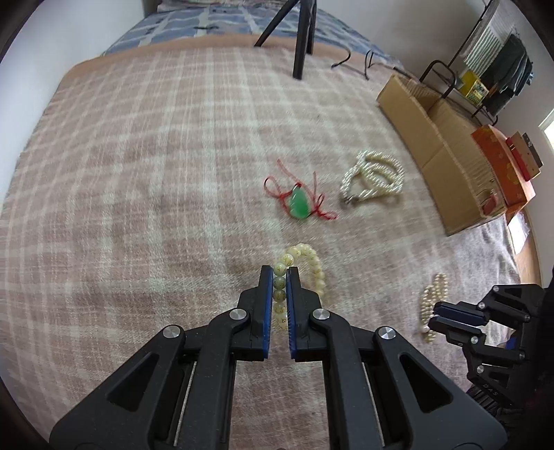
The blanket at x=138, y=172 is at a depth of 16.6 cm.
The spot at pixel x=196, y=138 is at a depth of 19.4 cm.
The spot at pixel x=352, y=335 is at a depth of 6.6 cm.
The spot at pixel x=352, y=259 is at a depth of 17.5 cm.
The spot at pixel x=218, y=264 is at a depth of 15.2 cm.
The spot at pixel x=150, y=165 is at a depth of 17.1 cm.
